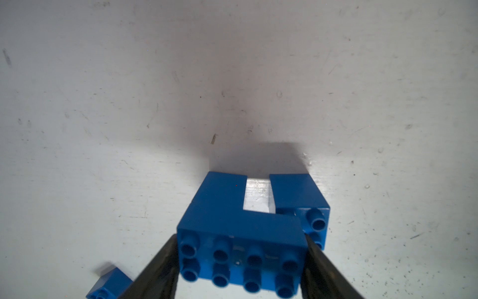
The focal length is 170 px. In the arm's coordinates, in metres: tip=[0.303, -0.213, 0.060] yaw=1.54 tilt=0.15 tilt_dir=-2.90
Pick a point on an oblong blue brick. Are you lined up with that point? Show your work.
Oblong blue brick: at (240, 249)
Going straight down, the gripper lands at: (238, 241)
Gap right in the image ~ 0.002 m
Gap up in the image ~ 0.011 m (measured in the arm's xy plane; from this camera angle, the point appears below the landing spot)
Image right, in the arm's axes = (cos(yaw), sin(yaw)) = (cos(1.54), sin(1.54)) = (0.031, 1.000)
Image up, in the arm's axes = (-sin(yaw), cos(yaw)) = (-1.000, 0.031)
Move = gap right * image right + gap up * image up = 0.002 * (0.031, 1.000) + 0.011 * (-1.000, 0.031) = (-0.011, 0.002) m
Goal = tip + move = (0.303, -0.213) + (-0.011, 0.002) = (0.292, -0.211) m
Distance to move = sqrt((-0.011)**2 + 0.002**2) = 0.011 m
Lined up (within 0.02 m)? 0.011 < 0.02, so yes
